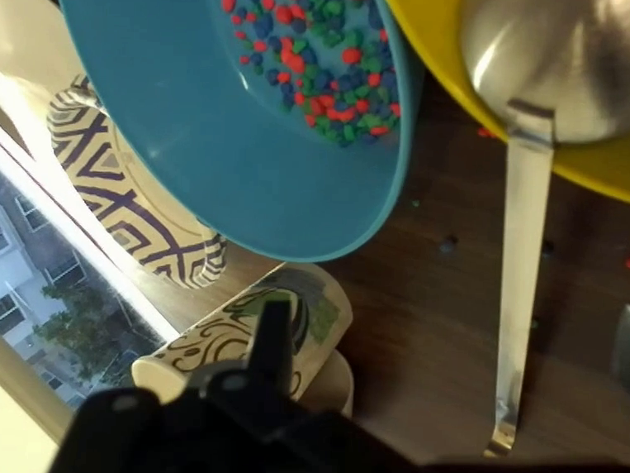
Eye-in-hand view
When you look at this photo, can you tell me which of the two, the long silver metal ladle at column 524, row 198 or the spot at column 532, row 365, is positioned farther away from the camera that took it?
The spot at column 532, row 365.
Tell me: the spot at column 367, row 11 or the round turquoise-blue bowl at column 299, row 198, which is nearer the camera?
The spot at column 367, row 11.
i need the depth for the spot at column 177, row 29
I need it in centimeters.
Roughly 29.2 centimeters.
